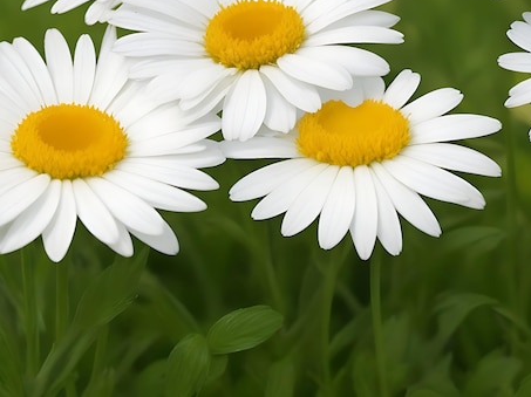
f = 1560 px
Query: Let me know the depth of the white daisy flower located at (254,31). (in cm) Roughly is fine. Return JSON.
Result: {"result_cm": 32}
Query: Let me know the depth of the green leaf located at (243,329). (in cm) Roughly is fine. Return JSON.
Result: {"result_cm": 31}
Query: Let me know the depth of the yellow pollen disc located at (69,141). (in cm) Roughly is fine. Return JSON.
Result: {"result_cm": 31}
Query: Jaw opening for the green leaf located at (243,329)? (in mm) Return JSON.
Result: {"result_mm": 8}
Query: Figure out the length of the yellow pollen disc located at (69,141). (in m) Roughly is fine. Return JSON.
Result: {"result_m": 0.02}
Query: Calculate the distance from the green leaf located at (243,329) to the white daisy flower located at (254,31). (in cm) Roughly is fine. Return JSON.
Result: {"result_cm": 6}
